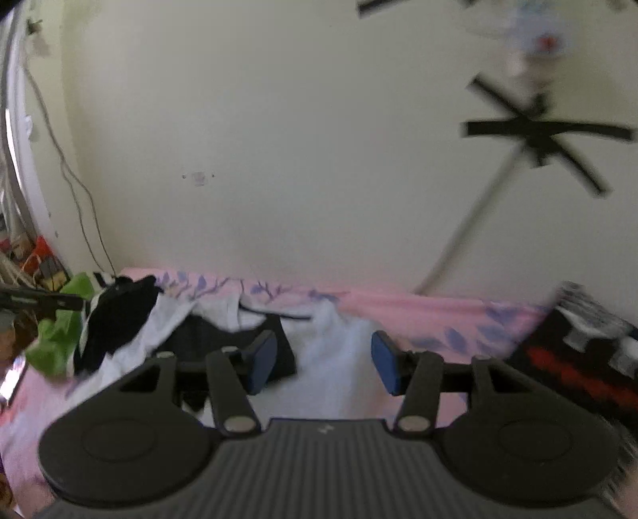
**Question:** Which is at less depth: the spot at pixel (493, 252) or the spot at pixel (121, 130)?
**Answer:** spot at pixel (493, 252)

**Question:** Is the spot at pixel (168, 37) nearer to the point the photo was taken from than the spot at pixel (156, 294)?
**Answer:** Yep

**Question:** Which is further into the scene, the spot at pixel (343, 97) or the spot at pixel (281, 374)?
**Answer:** spot at pixel (281, 374)

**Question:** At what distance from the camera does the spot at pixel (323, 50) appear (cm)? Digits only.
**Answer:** 26.5

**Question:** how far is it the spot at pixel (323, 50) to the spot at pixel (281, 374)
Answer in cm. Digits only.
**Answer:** 37.4

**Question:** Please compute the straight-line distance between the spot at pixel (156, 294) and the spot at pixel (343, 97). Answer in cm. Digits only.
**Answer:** 49.5

